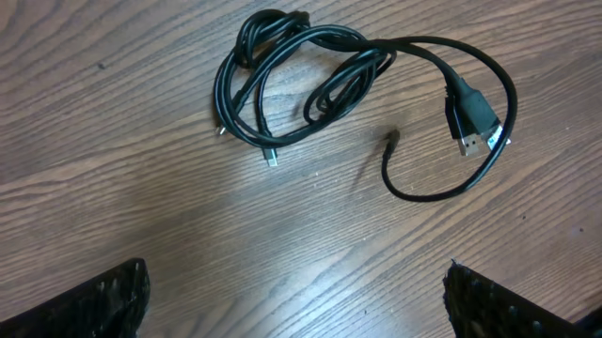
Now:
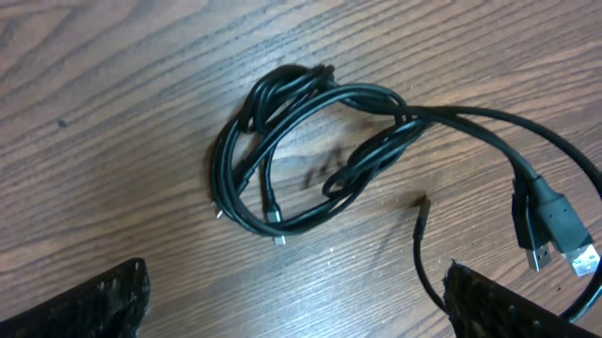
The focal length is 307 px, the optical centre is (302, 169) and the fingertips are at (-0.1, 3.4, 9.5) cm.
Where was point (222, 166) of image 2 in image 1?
[222, 86]
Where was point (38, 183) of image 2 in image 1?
[84, 112]
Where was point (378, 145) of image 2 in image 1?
[343, 69]
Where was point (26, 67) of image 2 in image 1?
[75, 22]
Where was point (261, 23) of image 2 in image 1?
out of view
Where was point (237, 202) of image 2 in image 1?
[235, 117]
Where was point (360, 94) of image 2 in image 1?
[329, 32]
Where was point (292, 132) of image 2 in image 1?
[280, 74]
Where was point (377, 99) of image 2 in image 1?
[342, 36]
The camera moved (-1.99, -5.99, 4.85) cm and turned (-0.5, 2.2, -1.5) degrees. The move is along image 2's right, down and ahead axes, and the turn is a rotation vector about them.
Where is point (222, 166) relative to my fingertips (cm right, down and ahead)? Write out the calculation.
Same point in image 1: (222, 86)
Lens distortion: small
Corrected for the turn = (222, 86) rotated by (0.5, -2.2, 1.5) degrees = (211, 80)
Disparity in y = 80 - 166 = -86 px
Pixels from centre = 80 - 169 = -89 px
Depth = (focal length * move down - pixels from centre * move ahead) / disparity = (307 * (-5.99) - (-89) * 4.85) / (-86) = (-1838.93 - (-431.65)) / (-86) = -1407.28 / (-86) = 16.4 cm
Right of the camera = (x - centre x) * depth / focal length = (222 - 302) * 16.4 / 307 = -4.3 cm
Down from the camera = (y - centre y) * depth / focal length = (166 - 169) * 16.4 / 307 = -0.2 cm
From the fingertips = (right, down, depth) - fingertips = (-4.3, -0.2, 16.4) - (-0.1, 3.4, 9.5) = (-4.2, -3.6, 6.9) cm
Between the fingers? no
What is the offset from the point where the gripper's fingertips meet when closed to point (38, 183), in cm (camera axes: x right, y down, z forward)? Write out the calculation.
Same point in image 1: (84, 112)
Lens distortion: small
Corrected for the turn = (84, 112) rotated by (0.5, -2.2, 1.5) degrees = (67, 102)
Disparity in y = 102 - 183 = -81 px
Pixels from centre = 102 - 169 = -67 px
Depth = (focal length * move down - pixels from centre * move ahead) / disparity = (307 * (-5.99) - (-67) * 4.85) / (-81) = (-1838.93 - (-324.95)) / (-81) = -1513.98 / (-81) = 18.7 cm
Right of the camera: about -16.3 cm
Down from the camera: about 0.9 cm
From the fingertips = (right, down, depth) - fingertips = (-16.3, 0.9, 18.7) - (-0.1, 3.4, 9.5) = (-16.2, -2.5, 9.2) cm
Between the fingers? no
